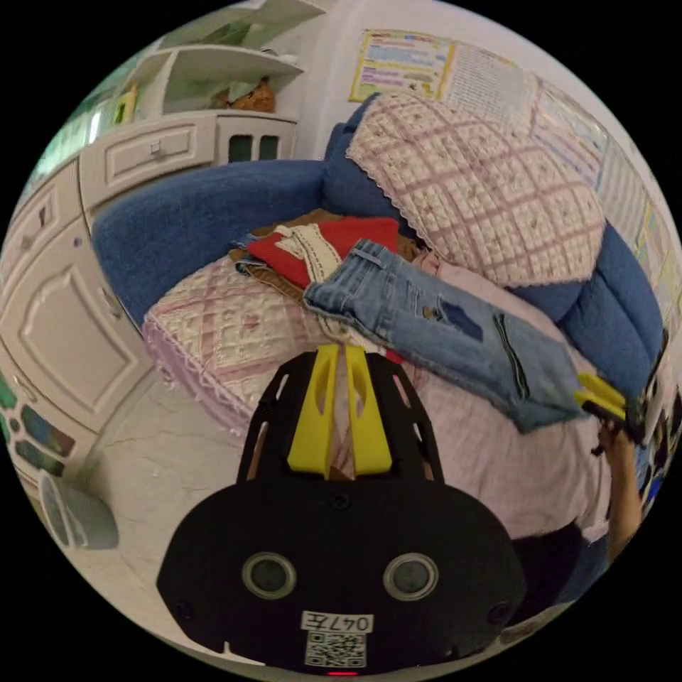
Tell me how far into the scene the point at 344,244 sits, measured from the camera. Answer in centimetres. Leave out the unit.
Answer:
44.3
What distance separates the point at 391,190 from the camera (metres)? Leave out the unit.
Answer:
0.554
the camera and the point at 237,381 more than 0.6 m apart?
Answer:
no
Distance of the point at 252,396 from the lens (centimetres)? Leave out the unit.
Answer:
27.8
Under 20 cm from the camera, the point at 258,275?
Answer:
no
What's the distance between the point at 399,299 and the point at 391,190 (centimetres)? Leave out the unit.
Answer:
47.8
